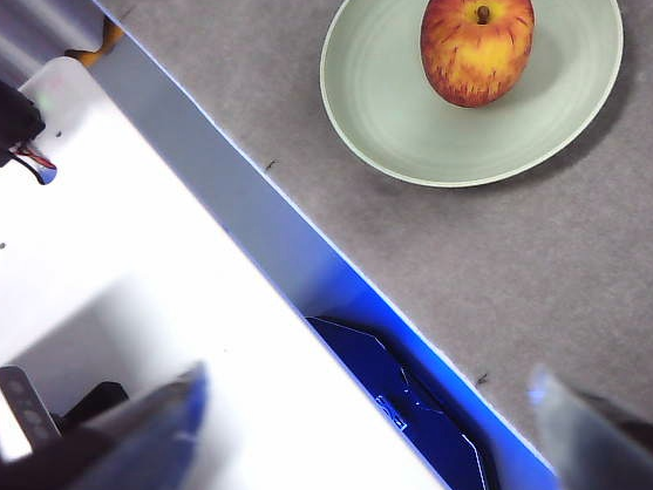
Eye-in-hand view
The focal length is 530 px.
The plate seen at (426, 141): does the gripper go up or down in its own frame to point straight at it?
Up.
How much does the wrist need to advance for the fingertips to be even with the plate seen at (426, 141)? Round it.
Around 26 cm.
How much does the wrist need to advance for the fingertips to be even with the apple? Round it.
Around 22 cm.
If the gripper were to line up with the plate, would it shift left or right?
Right.
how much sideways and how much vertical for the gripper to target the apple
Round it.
Right: 6 cm and up: 9 cm.
